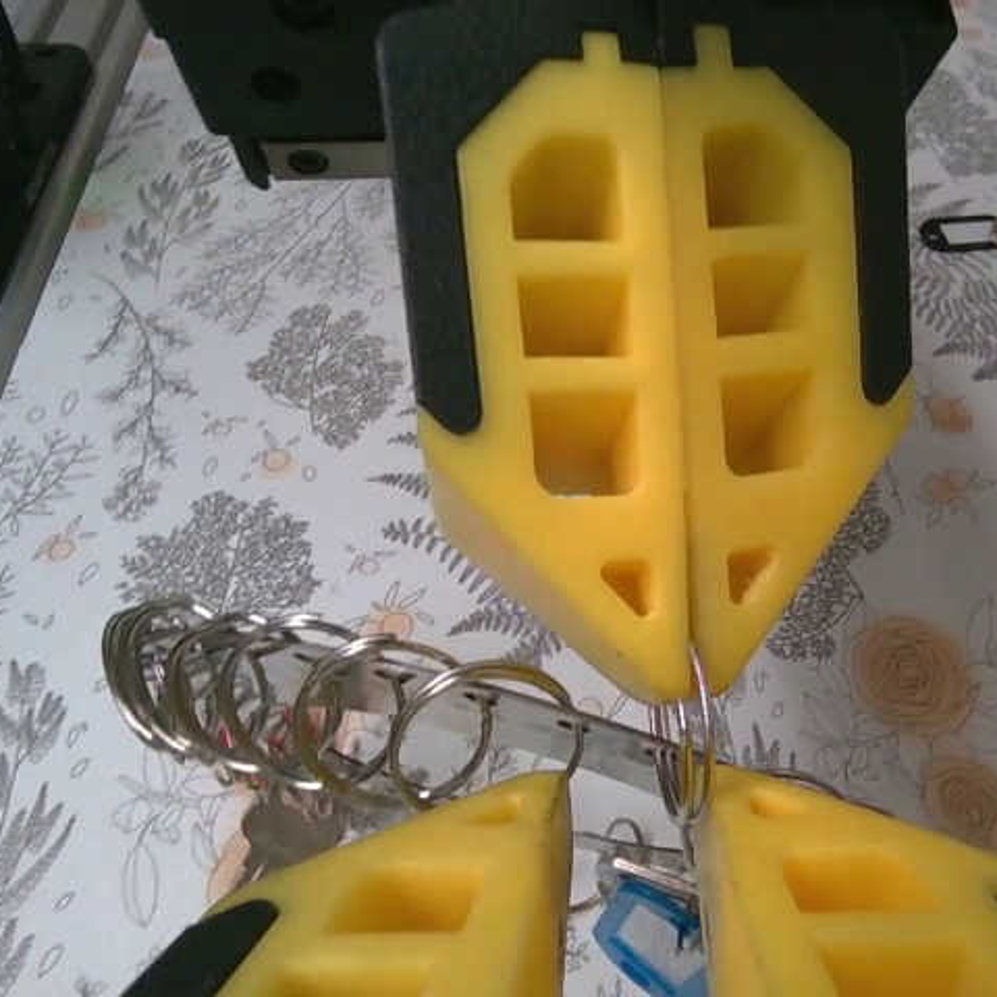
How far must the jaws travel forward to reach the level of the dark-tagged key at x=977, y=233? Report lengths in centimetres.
It's 34.0cm.
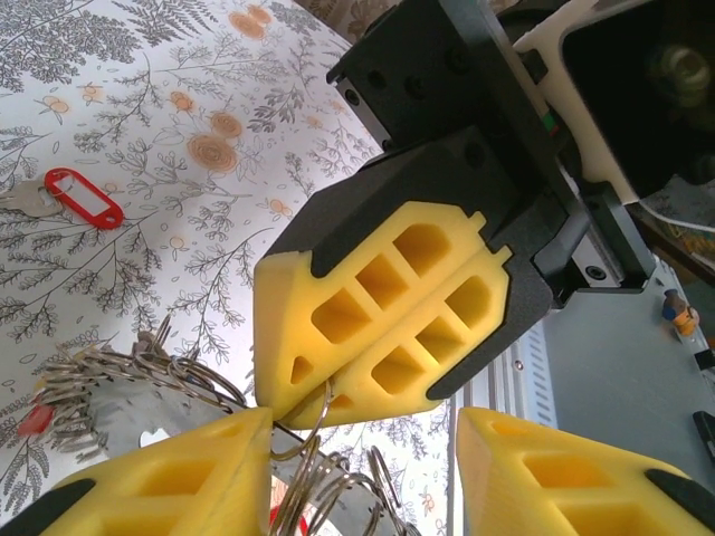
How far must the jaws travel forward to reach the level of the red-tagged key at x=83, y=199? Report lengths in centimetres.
It's 18.8cm.
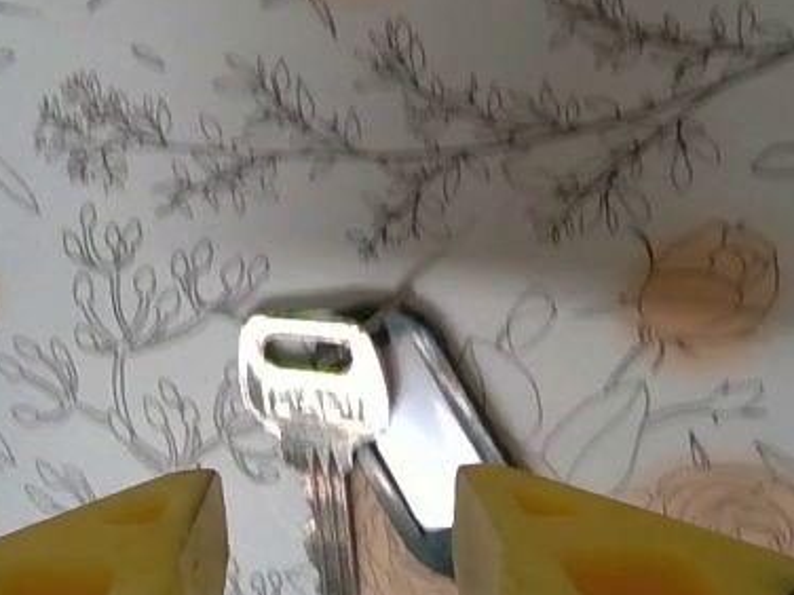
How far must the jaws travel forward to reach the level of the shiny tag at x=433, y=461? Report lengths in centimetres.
It's 2.8cm.
